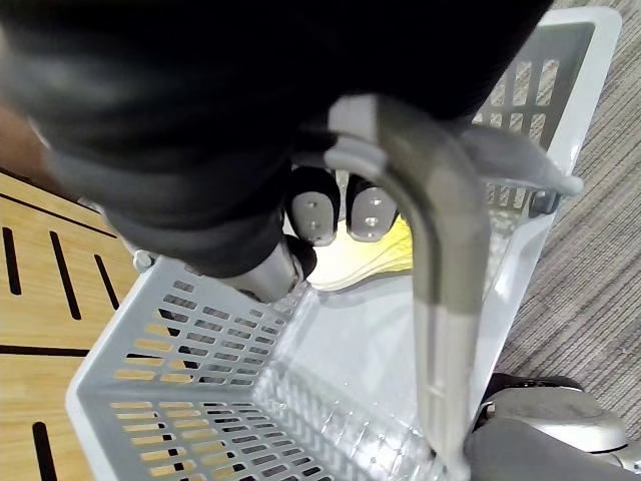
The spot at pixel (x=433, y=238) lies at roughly 0.061 m from the camera.
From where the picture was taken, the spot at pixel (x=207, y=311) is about 0.307 m away.
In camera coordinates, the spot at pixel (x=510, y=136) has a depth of 0.078 m.
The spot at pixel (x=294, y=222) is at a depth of 0.107 m.
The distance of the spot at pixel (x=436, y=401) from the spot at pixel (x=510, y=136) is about 0.074 m.
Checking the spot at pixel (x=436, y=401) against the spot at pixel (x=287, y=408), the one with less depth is the spot at pixel (x=436, y=401).
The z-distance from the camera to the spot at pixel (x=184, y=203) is 0.062 m.
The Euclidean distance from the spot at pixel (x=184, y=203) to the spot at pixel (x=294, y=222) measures 0.050 m.
